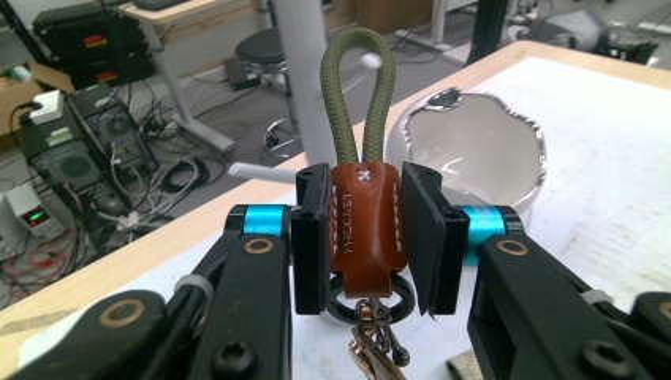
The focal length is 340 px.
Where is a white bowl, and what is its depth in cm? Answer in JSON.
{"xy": [459, 133], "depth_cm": 34.3}
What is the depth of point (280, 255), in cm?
7.0
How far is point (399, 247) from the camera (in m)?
0.100
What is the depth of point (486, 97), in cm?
31.7
